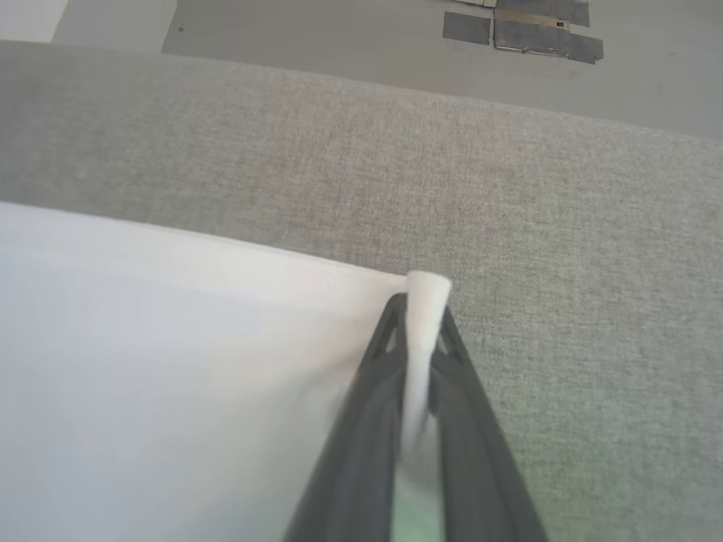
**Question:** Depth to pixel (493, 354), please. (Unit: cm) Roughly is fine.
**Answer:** 11 cm

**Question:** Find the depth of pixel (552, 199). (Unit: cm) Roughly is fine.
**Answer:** 12 cm

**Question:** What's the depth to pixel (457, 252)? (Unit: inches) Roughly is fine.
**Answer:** 5 in

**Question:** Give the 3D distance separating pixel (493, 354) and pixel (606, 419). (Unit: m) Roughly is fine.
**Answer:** 0.04 m

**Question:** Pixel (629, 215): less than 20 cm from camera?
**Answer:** Yes

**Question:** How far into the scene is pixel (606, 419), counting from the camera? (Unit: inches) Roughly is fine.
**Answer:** 4 in

